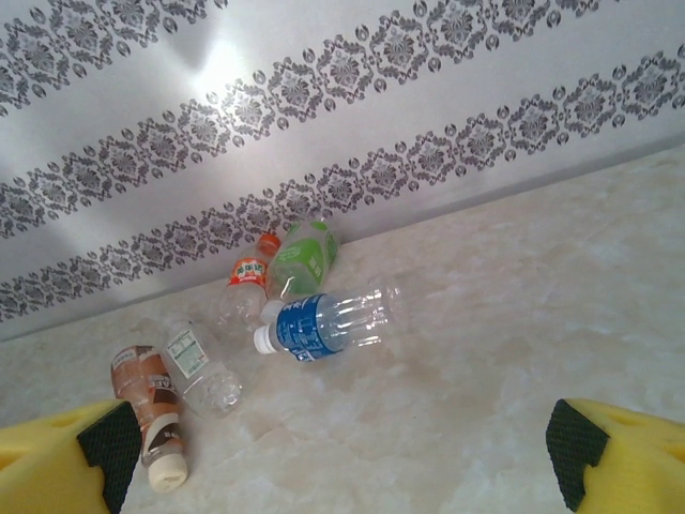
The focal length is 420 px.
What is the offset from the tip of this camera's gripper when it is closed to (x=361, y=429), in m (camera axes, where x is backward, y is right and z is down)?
(-0.271, 0.015, 0.110)

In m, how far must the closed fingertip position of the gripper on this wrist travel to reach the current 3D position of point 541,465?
0.264

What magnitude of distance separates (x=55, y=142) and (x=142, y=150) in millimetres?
107

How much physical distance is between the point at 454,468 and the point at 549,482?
0.064 metres

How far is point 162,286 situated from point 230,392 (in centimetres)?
30.7

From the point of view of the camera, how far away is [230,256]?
24.24 inches

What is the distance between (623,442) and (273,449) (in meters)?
0.360

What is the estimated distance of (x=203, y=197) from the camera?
554 millimetres

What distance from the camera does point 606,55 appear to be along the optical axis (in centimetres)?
42.7

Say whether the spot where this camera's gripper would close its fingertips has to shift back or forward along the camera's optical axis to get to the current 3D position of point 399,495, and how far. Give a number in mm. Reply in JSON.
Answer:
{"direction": "forward", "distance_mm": 219}

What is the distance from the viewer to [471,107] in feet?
1.531

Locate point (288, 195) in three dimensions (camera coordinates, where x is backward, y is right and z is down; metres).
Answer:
(-0.547, -0.071, -0.086)

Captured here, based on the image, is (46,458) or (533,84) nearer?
(46,458)

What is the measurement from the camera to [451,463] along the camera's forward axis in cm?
31.5

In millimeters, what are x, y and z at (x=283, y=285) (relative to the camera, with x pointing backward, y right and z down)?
(-477, -67, 27)

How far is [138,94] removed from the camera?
1.536 ft

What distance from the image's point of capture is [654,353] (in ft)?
1.037

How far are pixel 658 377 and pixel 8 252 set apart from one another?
806 millimetres

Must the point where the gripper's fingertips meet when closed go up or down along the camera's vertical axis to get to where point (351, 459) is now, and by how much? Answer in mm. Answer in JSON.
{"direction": "down", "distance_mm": 129}

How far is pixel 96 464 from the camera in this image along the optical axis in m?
0.079

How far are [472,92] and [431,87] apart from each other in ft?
0.148

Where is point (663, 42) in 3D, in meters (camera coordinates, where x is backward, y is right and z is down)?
(-0.418, 0.321, -0.220)

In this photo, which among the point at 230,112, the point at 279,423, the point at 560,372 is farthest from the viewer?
the point at 230,112

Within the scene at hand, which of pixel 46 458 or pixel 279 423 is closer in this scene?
pixel 46 458

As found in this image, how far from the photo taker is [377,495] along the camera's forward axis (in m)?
0.319

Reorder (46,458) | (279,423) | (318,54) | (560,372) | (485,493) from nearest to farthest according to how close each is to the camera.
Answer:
(46,458)
(485,493)
(560,372)
(279,423)
(318,54)

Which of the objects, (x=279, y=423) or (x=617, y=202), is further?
(x=617, y=202)
